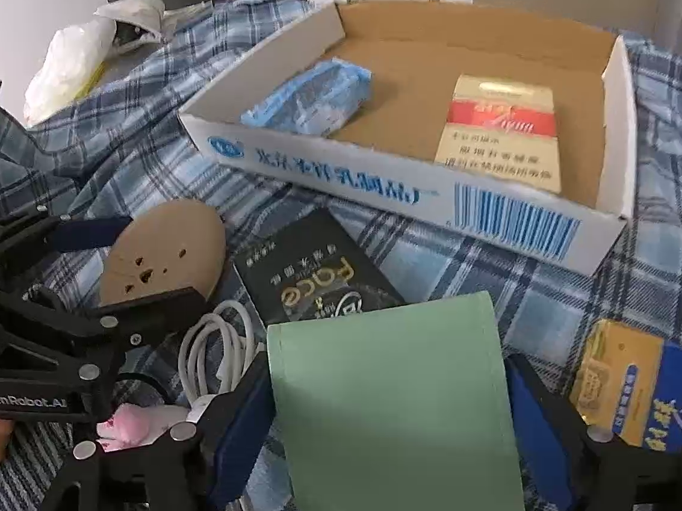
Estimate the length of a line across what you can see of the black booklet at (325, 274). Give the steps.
Real span ≈ 4.5 cm
Edges: (257, 310), (364, 254)
Apparent span = sqrt((364 - 257)^2 + (310 - 254)^2) = 121 px
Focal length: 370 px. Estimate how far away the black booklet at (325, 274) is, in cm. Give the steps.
Distance from the camera = focal length * real span / apparent span = 370 * 4.5 / 121 = 13.8 cm
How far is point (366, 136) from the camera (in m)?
0.206
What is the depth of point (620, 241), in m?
0.147
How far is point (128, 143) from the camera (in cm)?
24.2
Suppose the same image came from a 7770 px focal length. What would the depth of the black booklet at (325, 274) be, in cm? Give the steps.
Distance from the camera = focal length * real span / apparent span = 7770 * 4.5 / 121 = 289.0 cm
